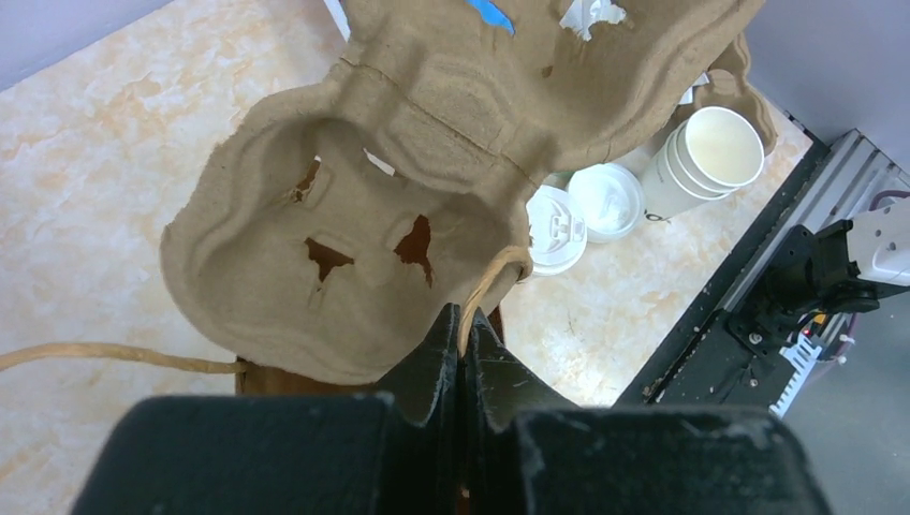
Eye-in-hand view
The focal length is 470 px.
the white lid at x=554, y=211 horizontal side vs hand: Right
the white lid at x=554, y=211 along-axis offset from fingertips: 9.1 inches
